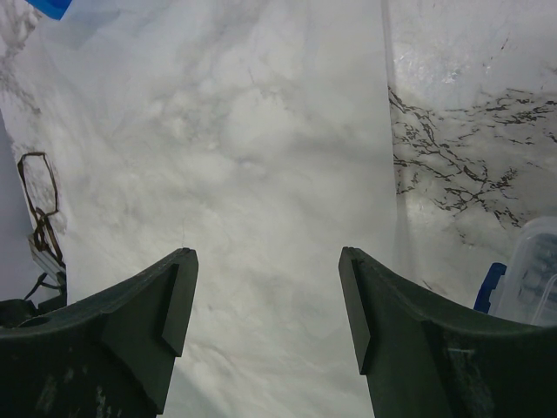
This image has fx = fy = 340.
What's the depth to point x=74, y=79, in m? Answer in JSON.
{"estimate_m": 0.420}

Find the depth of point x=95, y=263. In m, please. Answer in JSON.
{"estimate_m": 0.555}

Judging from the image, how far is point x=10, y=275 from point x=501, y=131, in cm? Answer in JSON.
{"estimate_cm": 103.9}

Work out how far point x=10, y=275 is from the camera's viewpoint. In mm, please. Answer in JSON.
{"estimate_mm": 827}

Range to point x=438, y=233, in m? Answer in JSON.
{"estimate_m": 0.181}

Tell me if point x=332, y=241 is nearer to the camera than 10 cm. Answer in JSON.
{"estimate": false}

